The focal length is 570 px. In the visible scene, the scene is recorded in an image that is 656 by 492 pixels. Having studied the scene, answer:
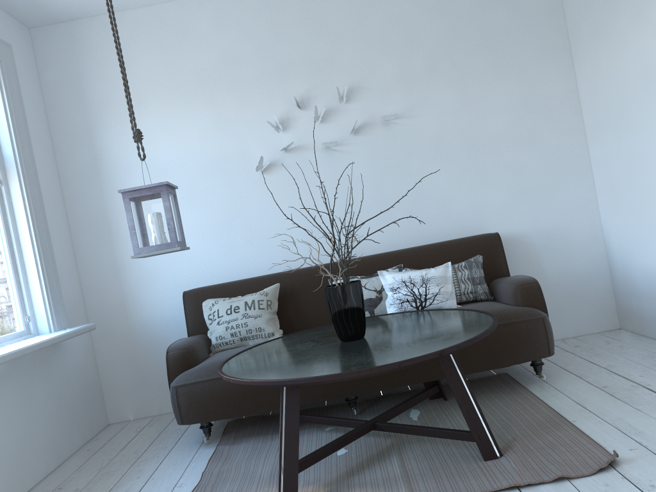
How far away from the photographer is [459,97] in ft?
12.9

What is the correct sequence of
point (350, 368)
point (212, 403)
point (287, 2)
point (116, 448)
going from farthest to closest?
point (287, 2) > point (116, 448) > point (212, 403) > point (350, 368)

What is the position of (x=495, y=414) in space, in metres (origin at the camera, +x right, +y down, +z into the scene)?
(0.81, 0.77, 2.76)

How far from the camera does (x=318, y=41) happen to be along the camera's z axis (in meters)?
3.93

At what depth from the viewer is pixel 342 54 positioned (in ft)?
12.9

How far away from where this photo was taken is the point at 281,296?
3.71m

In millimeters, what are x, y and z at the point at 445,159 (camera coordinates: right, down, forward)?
(817, -676, 3946)

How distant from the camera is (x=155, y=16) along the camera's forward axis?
3.93 m

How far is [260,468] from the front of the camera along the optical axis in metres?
2.61

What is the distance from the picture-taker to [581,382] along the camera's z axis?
3.00 metres

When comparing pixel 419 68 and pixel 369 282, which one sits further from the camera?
pixel 419 68

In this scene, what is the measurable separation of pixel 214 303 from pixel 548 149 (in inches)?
98.4

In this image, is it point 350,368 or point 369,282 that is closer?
point 350,368

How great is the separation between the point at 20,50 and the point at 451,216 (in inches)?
122

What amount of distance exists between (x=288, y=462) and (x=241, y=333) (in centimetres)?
132

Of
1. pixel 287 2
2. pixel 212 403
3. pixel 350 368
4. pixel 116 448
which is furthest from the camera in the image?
pixel 287 2

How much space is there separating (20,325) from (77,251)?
0.81m

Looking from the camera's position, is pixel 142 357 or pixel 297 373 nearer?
pixel 297 373

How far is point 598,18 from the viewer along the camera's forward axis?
3.51 m

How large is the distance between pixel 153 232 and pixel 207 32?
1.95 meters

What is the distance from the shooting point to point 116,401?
4.00 metres

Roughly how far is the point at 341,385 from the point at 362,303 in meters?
0.58

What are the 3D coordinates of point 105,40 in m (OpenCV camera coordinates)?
(-1.54, -1.49, 3.93)
